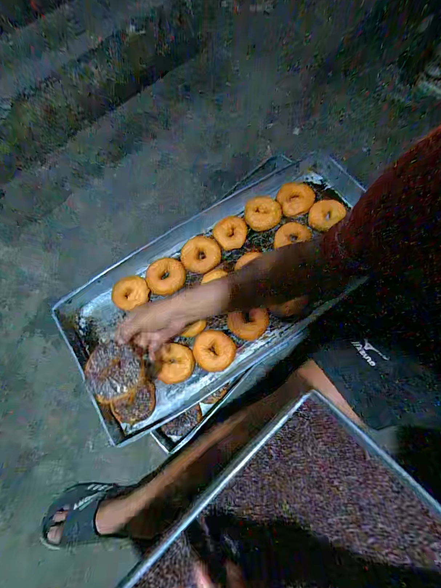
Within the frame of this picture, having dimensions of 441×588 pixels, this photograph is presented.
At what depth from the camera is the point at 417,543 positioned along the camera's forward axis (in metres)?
0.319

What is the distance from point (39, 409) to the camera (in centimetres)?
79.2

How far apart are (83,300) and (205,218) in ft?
1.253

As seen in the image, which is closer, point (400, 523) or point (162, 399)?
point (400, 523)

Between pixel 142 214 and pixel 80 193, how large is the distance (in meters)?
0.138

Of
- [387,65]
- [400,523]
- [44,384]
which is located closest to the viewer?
[387,65]

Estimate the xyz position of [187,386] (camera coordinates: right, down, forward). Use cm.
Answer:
(-7.4, 21.2, 64.1)

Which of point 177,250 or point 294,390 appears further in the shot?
point 177,250

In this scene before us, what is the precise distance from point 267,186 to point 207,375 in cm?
50.7

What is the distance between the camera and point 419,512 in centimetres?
32.6

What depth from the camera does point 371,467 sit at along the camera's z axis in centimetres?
34.3

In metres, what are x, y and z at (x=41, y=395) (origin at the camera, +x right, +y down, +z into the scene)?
(-0.510, 0.289, 0.796)

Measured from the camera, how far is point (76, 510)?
64.2 cm

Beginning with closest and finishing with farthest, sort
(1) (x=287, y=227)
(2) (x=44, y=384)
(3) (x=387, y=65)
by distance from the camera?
(3) (x=387, y=65)
(1) (x=287, y=227)
(2) (x=44, y=384)

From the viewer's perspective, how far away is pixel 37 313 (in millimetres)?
831

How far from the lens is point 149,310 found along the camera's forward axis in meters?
0.719

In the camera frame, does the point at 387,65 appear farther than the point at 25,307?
No

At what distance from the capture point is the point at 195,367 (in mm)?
650

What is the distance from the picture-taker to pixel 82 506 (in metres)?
0.645

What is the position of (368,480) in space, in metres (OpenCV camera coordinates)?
(0.180, 0.226, 0.340)

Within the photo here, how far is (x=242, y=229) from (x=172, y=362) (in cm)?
38.2

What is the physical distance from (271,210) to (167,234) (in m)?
0.293

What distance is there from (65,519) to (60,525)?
1.4 cm
